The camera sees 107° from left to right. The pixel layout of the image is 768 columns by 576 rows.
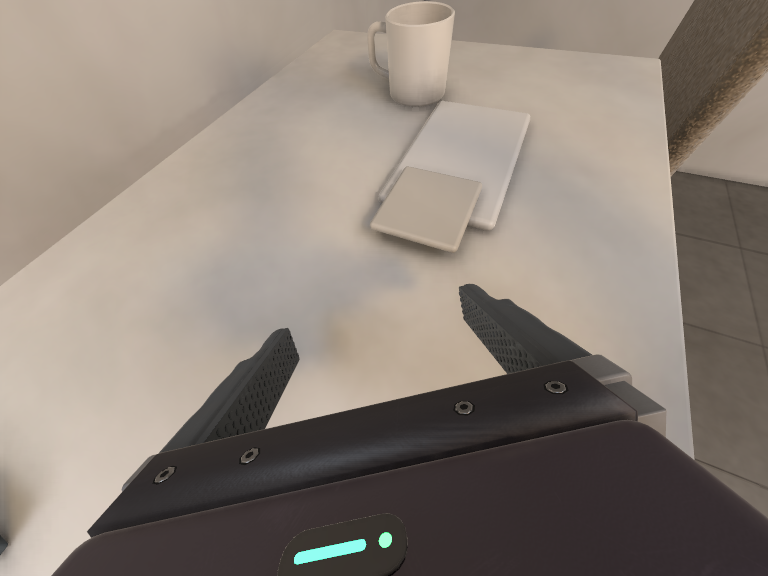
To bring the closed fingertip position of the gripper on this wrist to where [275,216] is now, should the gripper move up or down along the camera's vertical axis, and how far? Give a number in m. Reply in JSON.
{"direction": "up", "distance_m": 0.105}

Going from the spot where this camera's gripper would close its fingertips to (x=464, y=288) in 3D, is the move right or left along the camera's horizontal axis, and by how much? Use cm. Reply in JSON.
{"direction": "right", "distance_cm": 5.3}

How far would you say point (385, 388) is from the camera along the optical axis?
0.717ft

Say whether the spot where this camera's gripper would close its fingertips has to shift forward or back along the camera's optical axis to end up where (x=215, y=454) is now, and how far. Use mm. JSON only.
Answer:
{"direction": "back", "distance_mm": 115}

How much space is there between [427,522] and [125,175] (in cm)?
66.7

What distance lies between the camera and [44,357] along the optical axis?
25.1 cm

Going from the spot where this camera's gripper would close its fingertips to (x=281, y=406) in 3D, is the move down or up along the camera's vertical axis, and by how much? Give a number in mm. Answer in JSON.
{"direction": "down", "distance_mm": 67}

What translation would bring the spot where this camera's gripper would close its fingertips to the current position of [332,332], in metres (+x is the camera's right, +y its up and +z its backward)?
(-0.040, -0.015, -0.062)

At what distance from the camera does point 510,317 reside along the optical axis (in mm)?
121

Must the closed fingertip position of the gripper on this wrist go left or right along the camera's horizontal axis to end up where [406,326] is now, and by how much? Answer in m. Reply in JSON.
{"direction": "right", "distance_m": 0.024}

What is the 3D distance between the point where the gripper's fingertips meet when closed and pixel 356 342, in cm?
6.3

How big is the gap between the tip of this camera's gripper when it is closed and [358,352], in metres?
0.06

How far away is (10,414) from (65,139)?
39.4 cm

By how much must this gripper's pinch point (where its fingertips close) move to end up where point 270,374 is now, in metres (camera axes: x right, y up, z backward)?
(-0.053, -0.021, 0.039)

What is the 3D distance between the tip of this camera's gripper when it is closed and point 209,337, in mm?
165

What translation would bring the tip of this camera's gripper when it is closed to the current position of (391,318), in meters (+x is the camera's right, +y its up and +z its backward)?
(0.011, -0.004, -0.065)

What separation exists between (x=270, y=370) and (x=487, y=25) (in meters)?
1.73

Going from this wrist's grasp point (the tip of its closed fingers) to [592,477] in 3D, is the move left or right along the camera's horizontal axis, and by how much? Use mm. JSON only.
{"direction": "right", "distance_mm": 36}

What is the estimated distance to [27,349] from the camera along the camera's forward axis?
10.10 inches

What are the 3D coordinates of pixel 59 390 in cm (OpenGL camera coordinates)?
(-26.7, -8.4, -23.4)
